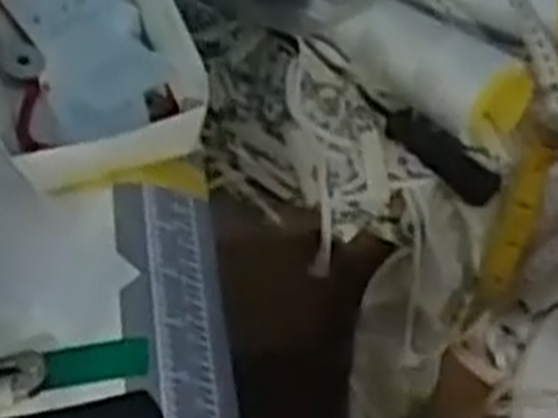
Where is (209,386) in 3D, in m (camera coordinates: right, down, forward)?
(-0.028, 0.071, 0.467)

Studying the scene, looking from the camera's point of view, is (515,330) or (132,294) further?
(515,330)

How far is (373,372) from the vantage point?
2.465 ft

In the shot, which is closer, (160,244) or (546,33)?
(160,244)

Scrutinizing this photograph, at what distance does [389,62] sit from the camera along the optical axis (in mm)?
764

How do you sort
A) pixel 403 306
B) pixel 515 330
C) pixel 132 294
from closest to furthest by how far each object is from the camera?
pixel 132 294, pixel 403 306, pixel 515 330

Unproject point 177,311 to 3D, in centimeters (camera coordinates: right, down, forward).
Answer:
(-4.2, 4.3, 48.4)

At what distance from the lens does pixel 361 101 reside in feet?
2.487

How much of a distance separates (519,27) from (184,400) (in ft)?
1.415

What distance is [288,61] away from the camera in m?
0.788

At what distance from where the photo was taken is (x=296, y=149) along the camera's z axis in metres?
0.746

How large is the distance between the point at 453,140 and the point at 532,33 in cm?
10.2

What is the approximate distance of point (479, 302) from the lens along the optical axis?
0.757 metres

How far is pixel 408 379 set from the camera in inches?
29.41

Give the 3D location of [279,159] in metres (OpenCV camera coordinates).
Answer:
(0.000, -0.032, 0.743)

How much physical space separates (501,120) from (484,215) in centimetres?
7.8

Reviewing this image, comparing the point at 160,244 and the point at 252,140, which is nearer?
the point at 160,244

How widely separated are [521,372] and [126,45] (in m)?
0.353

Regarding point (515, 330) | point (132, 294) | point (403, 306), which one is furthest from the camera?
point (515, 330)

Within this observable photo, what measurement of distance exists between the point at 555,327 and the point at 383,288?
0.139 meters

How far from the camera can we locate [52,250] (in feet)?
1.597

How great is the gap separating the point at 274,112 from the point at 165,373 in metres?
0.336

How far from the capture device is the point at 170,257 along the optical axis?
497 millimetres
